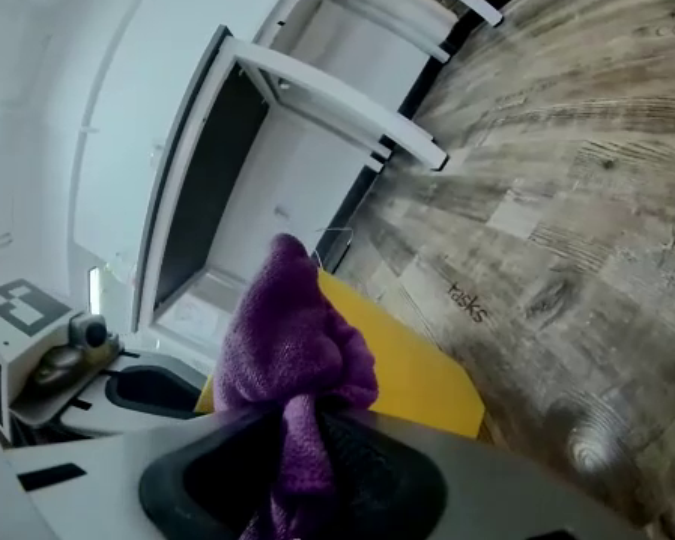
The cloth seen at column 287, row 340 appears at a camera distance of 9.8 cm.
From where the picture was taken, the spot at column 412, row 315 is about 45.5 cm away.
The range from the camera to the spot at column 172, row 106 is 102.5 cm.
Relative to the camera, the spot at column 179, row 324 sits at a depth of 125.1 cm.
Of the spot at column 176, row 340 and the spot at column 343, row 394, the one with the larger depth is the spot at column 176, row 340.
